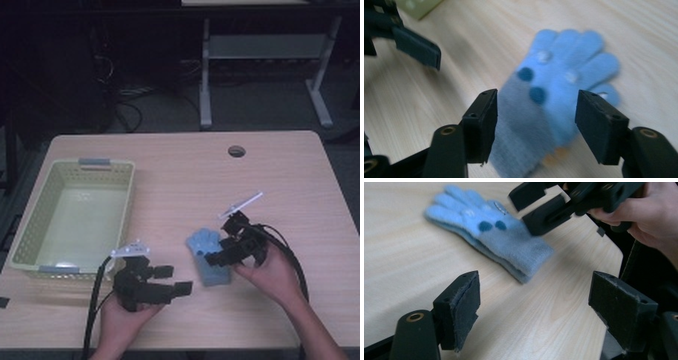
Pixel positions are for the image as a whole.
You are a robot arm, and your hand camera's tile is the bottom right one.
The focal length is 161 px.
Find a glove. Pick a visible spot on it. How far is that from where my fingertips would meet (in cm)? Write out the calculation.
Where the fingertips would meet: pixel (534, 281), depth ≈ 11.4 cm
Glove: pixel (491, 234), depth ≈ 15.9 cm
Ahead = object depth - fingertip depth = 15.9 - 11.4 = 4.5 cm
Right of the fingertips ≈ -3.9 cm
Down from the fingertips ≈ -4.4 cm
Total distance = sqrt(ahead^2 + right^2 + down^2) = sqrt(4.5^2 + (-3.9)^2 + (-4.4)^2) = 7.4 cm
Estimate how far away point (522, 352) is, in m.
0.134
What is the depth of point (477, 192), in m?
0.202
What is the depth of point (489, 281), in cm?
15.4
